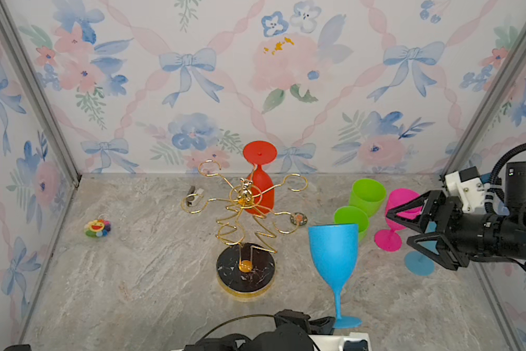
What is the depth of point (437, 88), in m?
1.034
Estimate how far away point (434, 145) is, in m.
1.187
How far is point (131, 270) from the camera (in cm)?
102.2
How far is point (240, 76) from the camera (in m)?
1.014
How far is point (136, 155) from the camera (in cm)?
121.4
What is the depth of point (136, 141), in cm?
117.1
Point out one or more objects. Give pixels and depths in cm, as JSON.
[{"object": "colourful small toy", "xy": [99, 228], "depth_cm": 108.5}, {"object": "small white grey device", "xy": [193, 192], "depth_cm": 116.7}, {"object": "round green red badge", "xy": [300, 220], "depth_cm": 112.2}]
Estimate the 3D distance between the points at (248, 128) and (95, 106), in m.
0.430
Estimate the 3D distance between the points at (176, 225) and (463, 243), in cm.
75.2
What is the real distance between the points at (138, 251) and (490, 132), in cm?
102.4
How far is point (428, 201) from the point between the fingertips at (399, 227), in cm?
9.4
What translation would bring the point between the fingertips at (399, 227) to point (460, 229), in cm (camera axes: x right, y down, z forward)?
4.4, 0.0, -10.2
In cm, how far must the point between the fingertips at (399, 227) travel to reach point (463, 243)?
11.6
